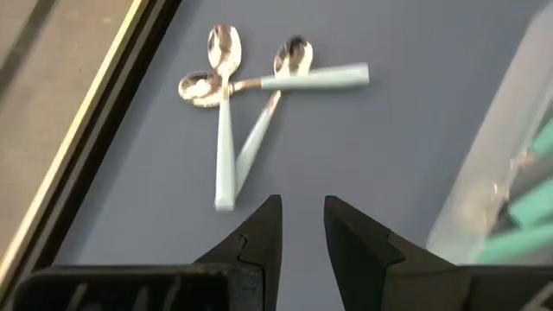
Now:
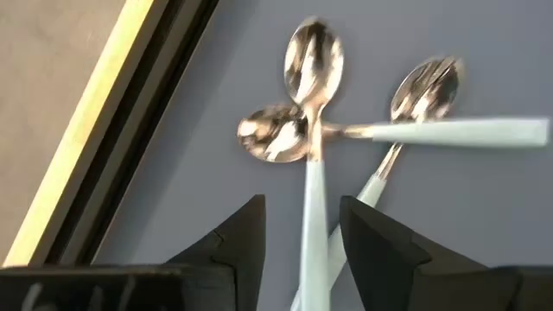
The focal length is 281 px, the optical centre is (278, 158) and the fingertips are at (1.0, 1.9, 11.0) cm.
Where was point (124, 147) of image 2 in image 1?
[114, 99]
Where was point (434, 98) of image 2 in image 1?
[298, 60]
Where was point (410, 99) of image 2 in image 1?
[284, 61]
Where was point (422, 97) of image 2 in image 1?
[291, 59]
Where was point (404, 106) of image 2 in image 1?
[281, 66]
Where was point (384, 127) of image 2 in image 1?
[269, 79]
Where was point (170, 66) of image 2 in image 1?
[144, 48]
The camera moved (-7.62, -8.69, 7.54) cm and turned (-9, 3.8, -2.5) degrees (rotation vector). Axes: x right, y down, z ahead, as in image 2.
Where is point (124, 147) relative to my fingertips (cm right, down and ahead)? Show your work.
Same point in image 1: (114, 99)
Lens distortion: small
Corrected for the turn = (114, 99) rotated by (9, -3.8, 2.5) degrees = (83, 39)
Disparity in y = 39 - 147 = -108 px
Pixels from centre = 39 - 158 = -119 px
Depth = (focal length * move down - pixels from centre * move ahead) / disparity = (281 * (-8.69) - (-119) * 7.54) / (-108) = (-2441.89 - (-897.26)) / (-108) = -1544.63 / (-108) = 14.3 cm
Right of the camera = (x - centre x) * depth / focal length = (124 - 278) * 14.3 / 281 = -7.8 cm
Down from the camera = (y - centre y) * depth / focal length = (147 - 158) * 14.3 / 281 = -0.6 cm
From the fingertips = (right, down, depth) - fingertips = (-7.8, -0.6, 14.3) - (1.0, 1.9, 11.0) = (-8.8, -2.5, 3.3) cm
Between the fingers? no
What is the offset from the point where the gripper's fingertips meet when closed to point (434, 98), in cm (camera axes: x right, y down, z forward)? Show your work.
Same point in image 1: (298, 60)
Lens distortion: small
Corrected for the turn = (298, 60) rotated by (9, -3.8, 2.5) degrees = (286, 8)
Disparity in x = 286 - 434 = -148 px
Pixels from centre = 286 - 278 = 8 px
Depth = (focal length * move right - pixels from centre * move ahead) / disparity = (281 * (-7.62) - 8 * 7.54) / (-148) = (-2141.22 - 60.32) / (-148) = -2201.54 / (-148) = 14.9 cm
Right of the camera = (x - centre x) * depth / focal length = (434 - 278) * 14.9 / 281 = 8.3 cm
Down from the camera = (y - centre y) * depth / focal length = (98 - 158) * 14.9 / 281 = -3.2 cm
From the fingertips = (right, down, depth) - fingertips = (8.3, -3.2, 14.9) - (1.0, 1.9, 11.0) = (7.3, -5.1, 3.9) cm
Between the fingers? no
